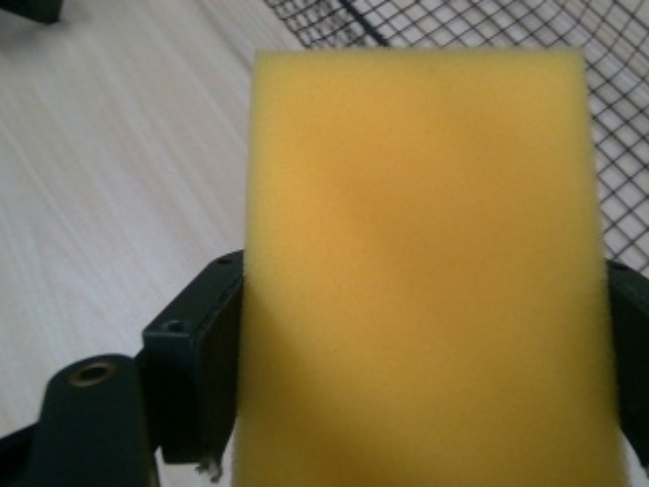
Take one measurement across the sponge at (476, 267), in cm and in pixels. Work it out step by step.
Real size: about 6.8 cm
Edge pixels: (246, 267), (605, 267)
Apparent size = 605 - 246 = 359 px
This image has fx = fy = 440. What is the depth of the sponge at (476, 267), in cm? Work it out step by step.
Depth = focal length * real size / apparent size = 440 * 6.8 / 359 = 8.3 cm
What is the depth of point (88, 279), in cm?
22.9
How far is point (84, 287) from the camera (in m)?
0.228
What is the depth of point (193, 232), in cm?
23.6
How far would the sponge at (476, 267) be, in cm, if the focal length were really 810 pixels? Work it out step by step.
Depth = focal length * real size / apparent size = 810 * 6.8 / 359 = 15.3 cm
